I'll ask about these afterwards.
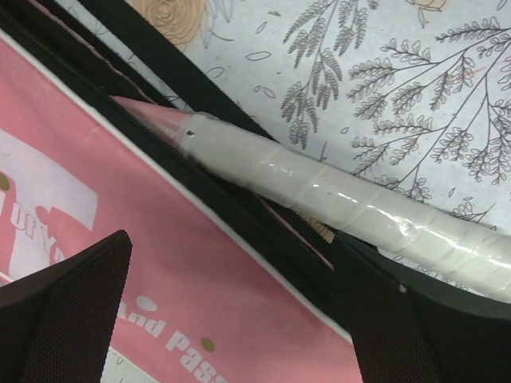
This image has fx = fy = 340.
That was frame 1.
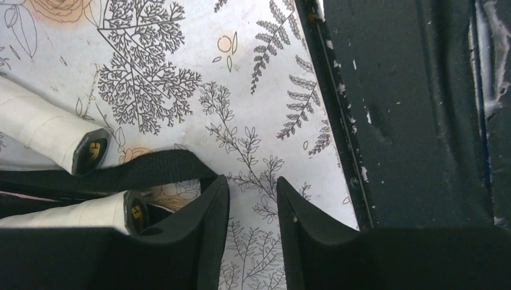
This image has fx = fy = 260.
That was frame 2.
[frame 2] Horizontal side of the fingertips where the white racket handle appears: left
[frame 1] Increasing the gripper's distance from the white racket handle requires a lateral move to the left.
